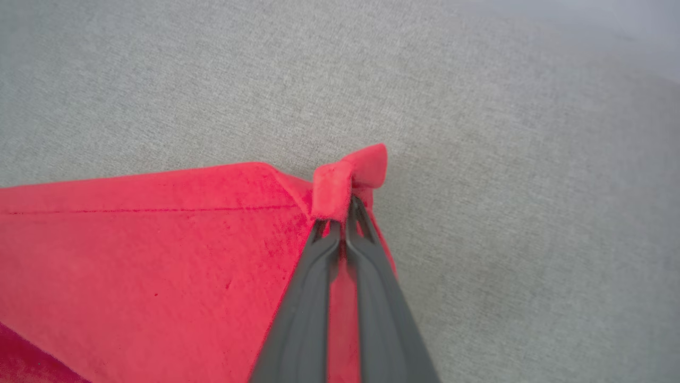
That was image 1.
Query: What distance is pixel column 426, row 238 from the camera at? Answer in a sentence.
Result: The distance from the camera to pixel column 426, row 238 is 18.2 cm.
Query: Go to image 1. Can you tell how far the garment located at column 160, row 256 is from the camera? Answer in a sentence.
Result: The z-distance from the camera to the garment located at column 160, row 256 is 18.1 cm.
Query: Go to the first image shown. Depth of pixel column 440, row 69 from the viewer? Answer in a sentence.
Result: Pixel column 440, row 69 has a depth from the camera of 20.5 cm.
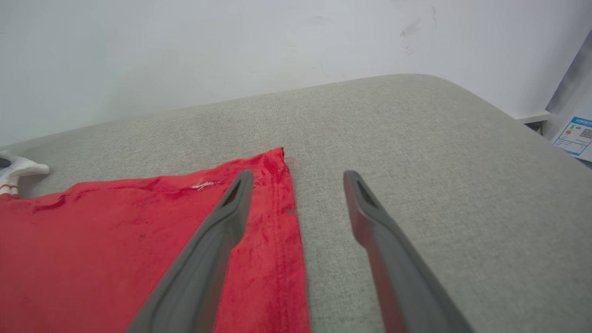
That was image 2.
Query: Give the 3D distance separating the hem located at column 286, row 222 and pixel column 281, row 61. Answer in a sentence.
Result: The distance from the hem located at column 286, row 222 to pixel column 281, row 61 is 45.4 cm.
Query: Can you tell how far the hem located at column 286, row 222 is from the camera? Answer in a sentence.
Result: In this image, the depth of the hem located at column 286, row 222 is roughly 16.5 cm.
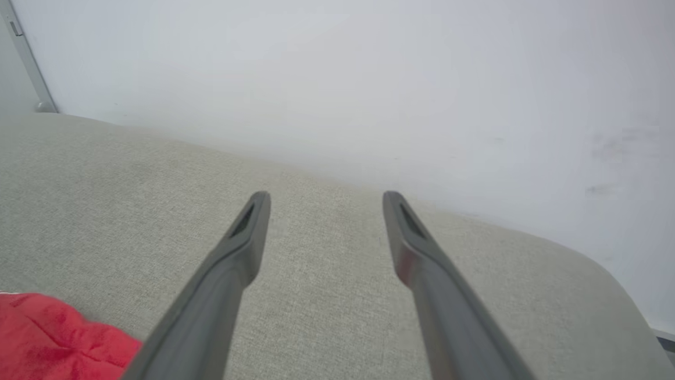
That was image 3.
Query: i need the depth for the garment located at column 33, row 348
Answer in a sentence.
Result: The garment located at column 33, row 348 appears at a camera distance of 18.9 cm.
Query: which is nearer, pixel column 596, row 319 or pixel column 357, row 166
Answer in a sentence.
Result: From the camera's viewpoint, the closer of pixel column 596, row 319 and pixel column 357, row 166 is pixel column 596, row 319.
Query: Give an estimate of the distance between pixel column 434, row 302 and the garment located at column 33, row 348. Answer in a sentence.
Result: The segment joining pixel column 434, row 302 and the garment located at column 33, row 348 has a length of 28.8 cm.
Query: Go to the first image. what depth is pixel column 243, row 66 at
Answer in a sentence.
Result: Measured from the camera, pixel column 243, row 66 is 20.6 cm away.
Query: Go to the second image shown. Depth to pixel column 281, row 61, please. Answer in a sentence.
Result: The image puts pixel column 281, row 61 at a depth of 52.1 cm.
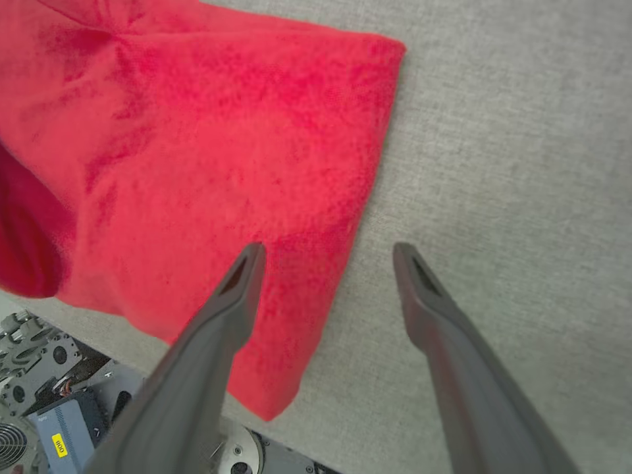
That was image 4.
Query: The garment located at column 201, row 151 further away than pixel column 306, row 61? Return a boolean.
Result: true
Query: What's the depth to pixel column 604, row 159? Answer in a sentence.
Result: From the lens, pixel column 604, row 159 is about 11.8 cm away.
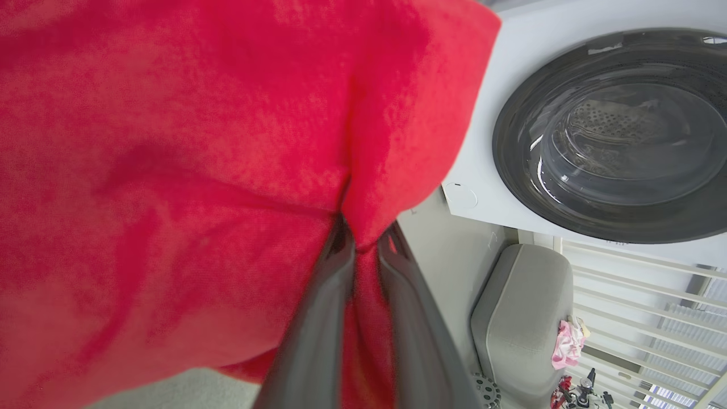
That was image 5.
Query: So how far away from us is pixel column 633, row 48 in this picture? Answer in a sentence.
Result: The depth at pixel column 633, row 48 is 36.0 cm.
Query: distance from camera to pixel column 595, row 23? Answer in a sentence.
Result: Pixel column 595, row 23 is at a depth of 36.7 cm.
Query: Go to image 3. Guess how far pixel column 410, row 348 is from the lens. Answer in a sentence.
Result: In camera coordinates, pixel column 410, row 348 has a depth of 26.1 cm.
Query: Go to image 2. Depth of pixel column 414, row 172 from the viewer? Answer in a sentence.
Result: Pixel column 414, row 172 sits 19.5 cm from the camera.
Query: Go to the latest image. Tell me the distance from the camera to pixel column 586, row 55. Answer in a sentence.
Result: From where the picture was taken, pixel column 586, row 55 is about 38.9 cm away.
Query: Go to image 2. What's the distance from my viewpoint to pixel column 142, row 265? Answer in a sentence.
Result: From where the picture was taken, pixel column 142, row 265 is about 15.4 cm away.
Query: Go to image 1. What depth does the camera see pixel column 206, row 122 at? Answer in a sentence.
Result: The distance from the camera to pixel column 206, row 122 is 19.9 cm.
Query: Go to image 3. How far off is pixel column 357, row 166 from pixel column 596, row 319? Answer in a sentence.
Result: Pixel column 596, row 319 and pixel column 357, row 166 sit about 45.1 cm from each other.
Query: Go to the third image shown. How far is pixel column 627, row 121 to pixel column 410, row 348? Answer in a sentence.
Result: The vector from pixel column 627, row 121 to pixel column 410, row 348 has a length of 52.0 cm.
